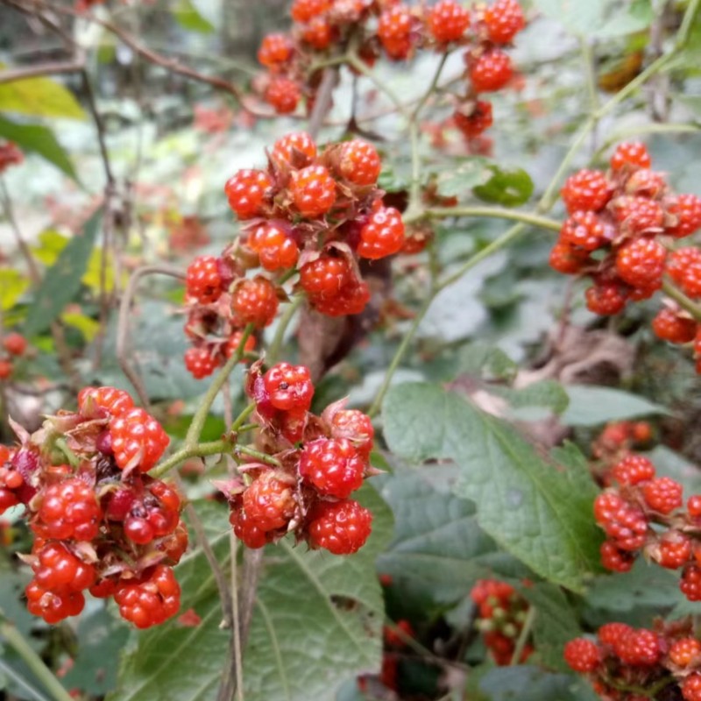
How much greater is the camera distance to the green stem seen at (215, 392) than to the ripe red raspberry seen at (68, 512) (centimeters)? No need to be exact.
approx. 4 centimetres
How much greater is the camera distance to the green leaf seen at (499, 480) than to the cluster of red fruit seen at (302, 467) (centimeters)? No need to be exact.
approx. 6 centimetres
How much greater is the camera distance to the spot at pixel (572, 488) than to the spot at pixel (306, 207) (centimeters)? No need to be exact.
approx. 5 centimetres
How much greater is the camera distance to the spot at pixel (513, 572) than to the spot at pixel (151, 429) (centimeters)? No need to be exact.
approx. 10 centimetres
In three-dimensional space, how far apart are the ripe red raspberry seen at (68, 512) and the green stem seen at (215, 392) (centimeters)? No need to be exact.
approx. 5 centimetres
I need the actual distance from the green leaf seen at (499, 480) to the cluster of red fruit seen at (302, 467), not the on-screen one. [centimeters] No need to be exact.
approx. 8 centimetres
